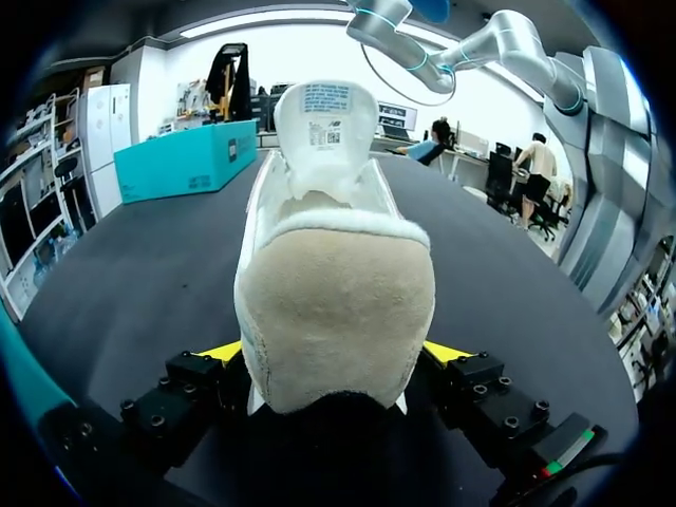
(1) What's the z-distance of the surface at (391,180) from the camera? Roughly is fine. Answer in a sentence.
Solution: Along the camera's viewing axis, the surface at (391,180) is 21 inches out.
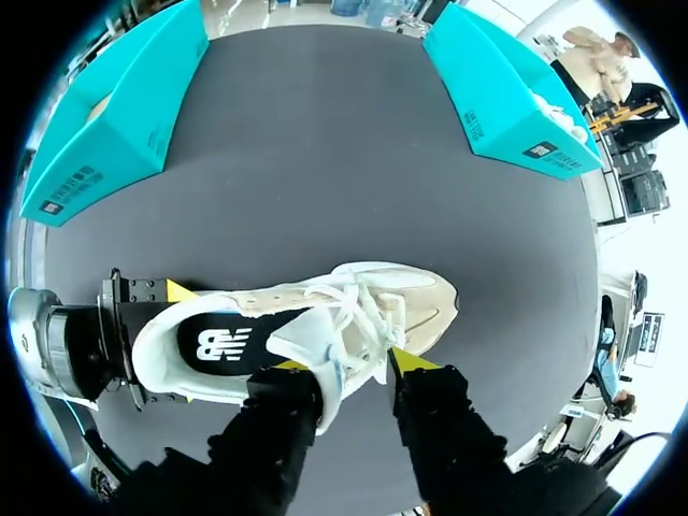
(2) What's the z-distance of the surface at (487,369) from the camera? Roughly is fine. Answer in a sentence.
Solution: Along the camera's viewing axis, the surface at (487,369) is 11 inches out.
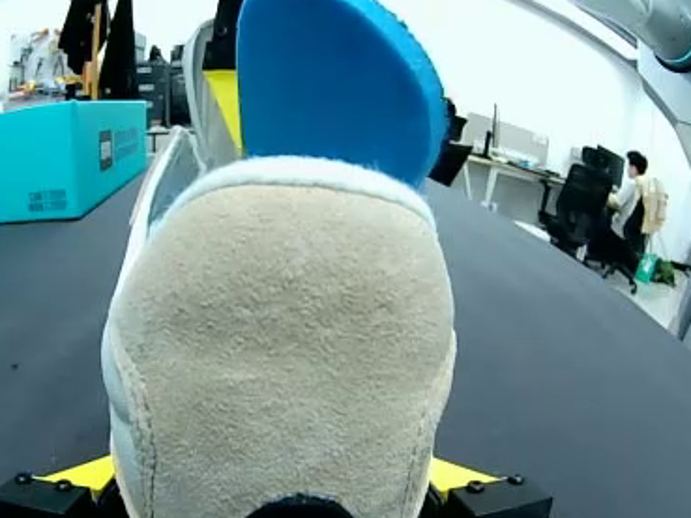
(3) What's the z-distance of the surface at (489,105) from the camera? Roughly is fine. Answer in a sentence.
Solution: Along the camera's viewing axis, the surface at (489,105) is 130 inches out.
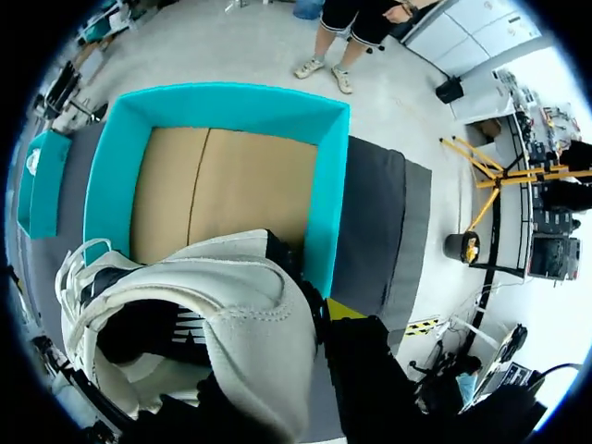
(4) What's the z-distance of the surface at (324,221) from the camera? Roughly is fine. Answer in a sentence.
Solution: Along the camera's viewing axis, the surface at (324,221) is 10 inches out.
